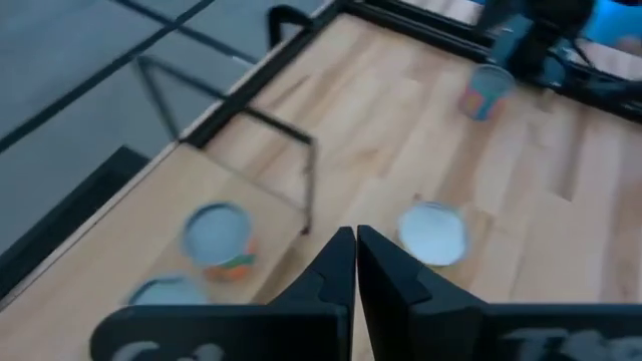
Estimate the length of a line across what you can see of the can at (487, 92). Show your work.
True size ≈ 8.6 cm
Edges: (474, 119), (501, 67)
Size in pixels = √((501 - 474)² + (119 - 67)²) = 59 px
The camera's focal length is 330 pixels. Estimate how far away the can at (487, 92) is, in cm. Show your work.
Distance = focal length · true size / size in pixels = 330 · 8.6 / 59 = 48.1 cm
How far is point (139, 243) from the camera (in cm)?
35.2
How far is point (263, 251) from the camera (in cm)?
35.3
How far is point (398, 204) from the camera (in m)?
0.439
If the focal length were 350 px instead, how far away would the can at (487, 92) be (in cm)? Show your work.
Distance = focal length · true size / size in pixels = 350 · 8.6 / 59 = 51.0 cm
